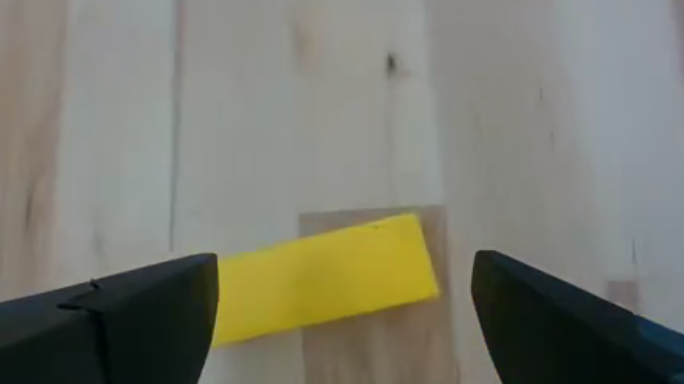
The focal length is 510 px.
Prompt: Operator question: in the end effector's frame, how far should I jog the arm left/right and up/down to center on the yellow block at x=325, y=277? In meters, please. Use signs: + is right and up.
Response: (-0.002, -0.024)

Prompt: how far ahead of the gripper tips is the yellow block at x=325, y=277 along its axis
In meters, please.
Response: 0.040

